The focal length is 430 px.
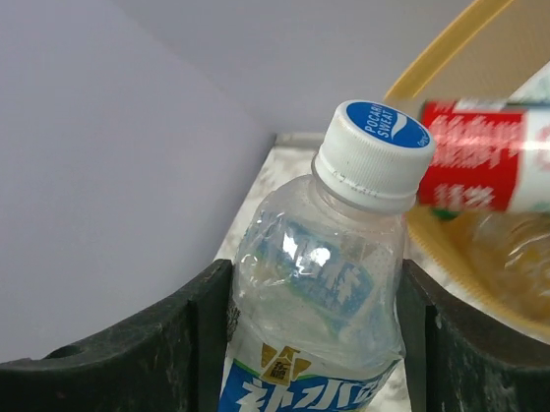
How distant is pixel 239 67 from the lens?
0.775 metres

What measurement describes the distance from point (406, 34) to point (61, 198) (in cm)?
60.7

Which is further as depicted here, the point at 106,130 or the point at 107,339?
the point at 106,130

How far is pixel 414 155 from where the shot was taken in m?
0.120

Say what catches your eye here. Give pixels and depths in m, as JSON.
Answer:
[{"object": "bin", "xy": [464, 44], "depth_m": 0.317}, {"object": "red-labelled bottle", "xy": [514, 157], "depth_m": 0.190}]

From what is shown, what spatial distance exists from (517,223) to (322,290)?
0.161 metres

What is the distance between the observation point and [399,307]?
12.6cm

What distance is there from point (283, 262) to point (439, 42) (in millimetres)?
262

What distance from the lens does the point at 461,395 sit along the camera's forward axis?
6.6cm

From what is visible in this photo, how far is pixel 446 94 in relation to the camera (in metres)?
0.327

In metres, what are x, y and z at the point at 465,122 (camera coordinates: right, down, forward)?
(0.095, -0.042, 0.203)

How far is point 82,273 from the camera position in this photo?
79.5 centimetres

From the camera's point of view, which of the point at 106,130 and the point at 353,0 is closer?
the point at 353,0

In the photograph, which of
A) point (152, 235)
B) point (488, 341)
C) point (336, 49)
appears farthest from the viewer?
point (152, 235)

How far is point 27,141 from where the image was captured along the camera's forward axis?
0.725 metres

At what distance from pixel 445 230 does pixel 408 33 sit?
0.299 m

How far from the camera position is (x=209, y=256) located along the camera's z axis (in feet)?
3.102

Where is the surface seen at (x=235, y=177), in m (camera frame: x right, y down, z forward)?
(-0.083, -0.063, 0.965)
